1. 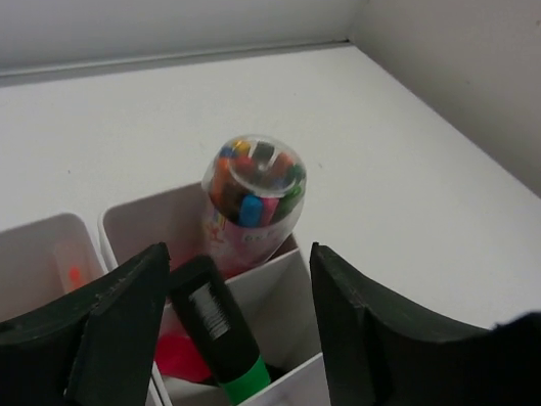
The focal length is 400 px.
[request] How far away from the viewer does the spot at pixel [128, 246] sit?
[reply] 20.3 cm
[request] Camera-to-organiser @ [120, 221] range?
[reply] 18.7 cm
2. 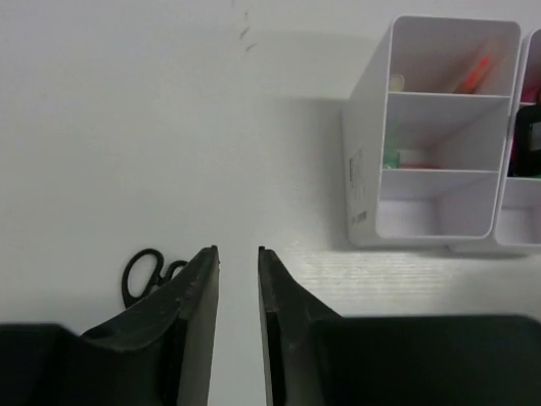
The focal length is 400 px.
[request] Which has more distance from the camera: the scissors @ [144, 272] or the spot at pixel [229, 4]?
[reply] the spot at pixel [229, 4]
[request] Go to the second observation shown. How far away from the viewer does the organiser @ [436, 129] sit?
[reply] 35.0 cm
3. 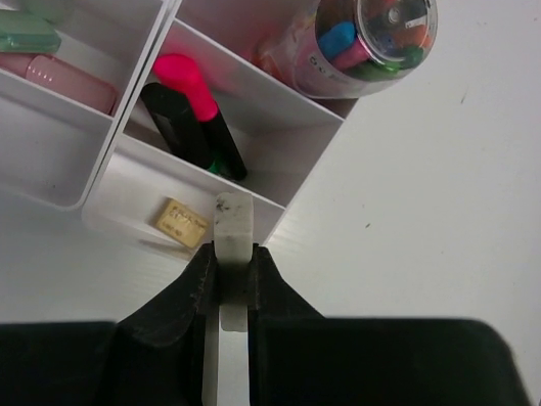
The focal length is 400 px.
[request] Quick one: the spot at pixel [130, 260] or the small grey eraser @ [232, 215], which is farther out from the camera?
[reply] the spot at pixel [130, 260]
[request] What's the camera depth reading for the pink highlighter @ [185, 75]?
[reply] 19.0 cm
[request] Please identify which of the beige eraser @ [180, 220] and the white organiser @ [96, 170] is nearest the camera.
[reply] the white organiser
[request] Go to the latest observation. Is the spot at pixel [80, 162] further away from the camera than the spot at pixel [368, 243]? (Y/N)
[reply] N
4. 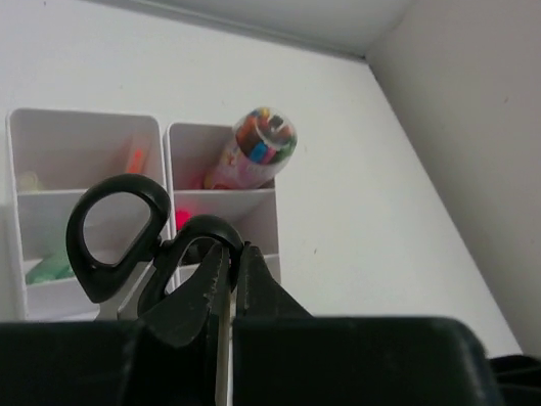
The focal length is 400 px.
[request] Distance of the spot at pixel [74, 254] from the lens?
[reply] 14.9 cm
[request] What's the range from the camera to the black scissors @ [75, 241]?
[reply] 14.9 cm
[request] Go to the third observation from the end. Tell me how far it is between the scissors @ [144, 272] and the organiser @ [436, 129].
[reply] 28.2 cm
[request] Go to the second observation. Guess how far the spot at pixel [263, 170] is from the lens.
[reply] 38.2 cm
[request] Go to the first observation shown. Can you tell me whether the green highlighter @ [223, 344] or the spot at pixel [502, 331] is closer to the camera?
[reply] the spot at pixel [502, 331]
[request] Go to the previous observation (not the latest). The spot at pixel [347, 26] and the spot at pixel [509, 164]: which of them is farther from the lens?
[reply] the spot at pixel [509, 164]
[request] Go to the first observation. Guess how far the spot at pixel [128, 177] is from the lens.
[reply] 37.1 cm
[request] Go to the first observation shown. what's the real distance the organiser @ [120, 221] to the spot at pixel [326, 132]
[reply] 36.5 cm
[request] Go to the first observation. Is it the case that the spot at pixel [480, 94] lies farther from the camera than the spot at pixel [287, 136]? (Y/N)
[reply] Y
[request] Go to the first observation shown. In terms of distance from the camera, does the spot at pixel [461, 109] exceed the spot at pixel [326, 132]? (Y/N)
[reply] Y
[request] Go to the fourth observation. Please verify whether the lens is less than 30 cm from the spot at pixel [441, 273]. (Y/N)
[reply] N
